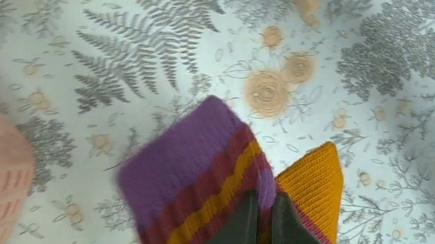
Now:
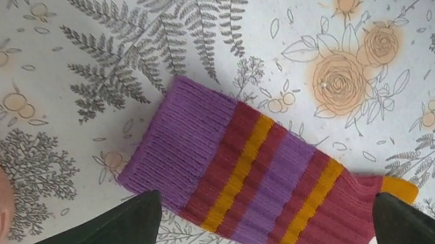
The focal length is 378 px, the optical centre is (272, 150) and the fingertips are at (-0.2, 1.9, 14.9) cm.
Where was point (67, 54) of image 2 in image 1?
[74, 68]
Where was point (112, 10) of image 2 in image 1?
[107, 41]
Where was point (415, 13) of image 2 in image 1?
[323, 47]
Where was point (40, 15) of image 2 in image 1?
[59, 43]
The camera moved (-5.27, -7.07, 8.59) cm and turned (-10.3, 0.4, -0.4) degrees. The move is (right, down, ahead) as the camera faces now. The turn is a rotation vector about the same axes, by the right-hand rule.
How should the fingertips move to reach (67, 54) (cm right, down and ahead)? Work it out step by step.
Match in image 1: (74, 68)
Lens distortion: small
With the camera's turn undone = (74, 68) rotated by (10.3, -0.4, 0.4) degrees = (60, -9)
Disparity in y = -9 - 54 = -63 px
Pixels from centre = -9 - 150 = -159 px
Depth = (focal length * move down - pixels from centre * move ahead) / disparity = (378 * (-7.07) - (-159) * 8.59) / (-63) = (-2672.46 - (-1365.81)) / (-63) = -1306.65 / (-63) = 20.7 cm
Right of the camera = (x - centre x) * depth / focal length = (67 - 272) * 20.7 / 378 = -11.2 cm
Down from the camera = (y - centre y) * depth / focal length = (54 - 150) * 20.7 / 378 = -5.3 cm
Offset = (right, down, depth) - fingertips = (-11.2, -5.3, 20.7) - (-0.2, 1.9, 14.9) = (-11.0, -7.2, 5.8) cm
Between the fingers? no
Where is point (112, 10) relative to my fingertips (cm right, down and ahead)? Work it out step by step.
Match in image 1: (107, 41)
Lens distortion: small
With the camera's turn undone = (107, 41) rotated by (10.3, -0.4, 0.4) degrees = (93, -39)
Disparity in y = -39 - 10 = -49 px
Pixels from centre = -39 - 150 = -189 px
Depth = (focal length * move down - pixels from centre * move ahead) / disparity = (378 * (-7.07) - (-189) * 8.59) / (-49) = (-2672.46 - (-1623.51)) / (-49) = -1048.95 / (-49) = 21.4 cm
Right of the camera: about -9.2 cm
Down from the camera: about -8.0 cm
Offset = (right, down, depth) - fingertips = (-9.2, -8.0, 21.4) - (-0.2, 1.9, 14.9) = (-9.0, -9.9, 6.5) cm
Between the fingers? no
